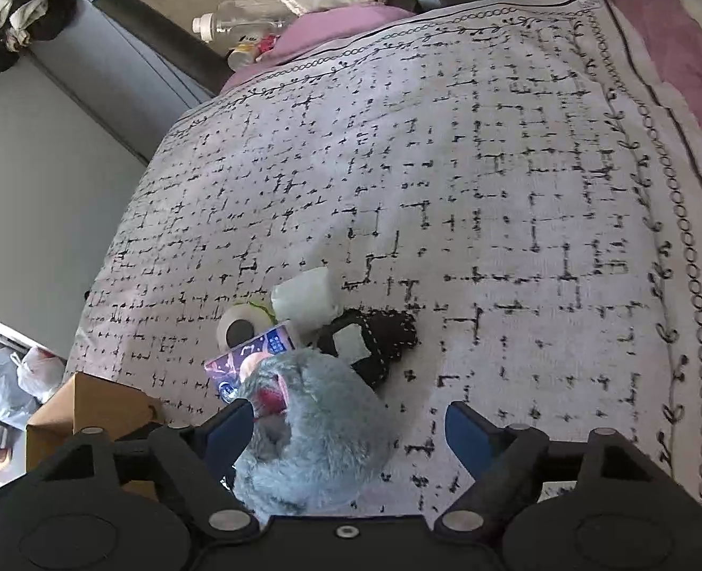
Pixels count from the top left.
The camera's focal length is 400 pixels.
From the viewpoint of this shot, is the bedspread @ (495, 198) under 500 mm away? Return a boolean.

True

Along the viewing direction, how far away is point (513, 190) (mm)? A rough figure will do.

About 261 mm

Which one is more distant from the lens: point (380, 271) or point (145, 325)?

Point (145, 325)

